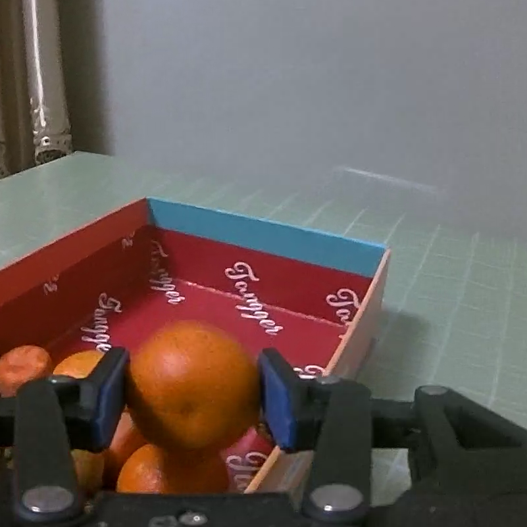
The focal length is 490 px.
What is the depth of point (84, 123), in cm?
75.5
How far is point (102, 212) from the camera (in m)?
0.467
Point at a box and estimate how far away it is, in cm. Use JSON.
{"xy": [302, 293], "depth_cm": 29.0}
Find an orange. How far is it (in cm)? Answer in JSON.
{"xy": [193, 385], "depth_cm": 11.6}
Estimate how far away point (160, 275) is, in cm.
34.3
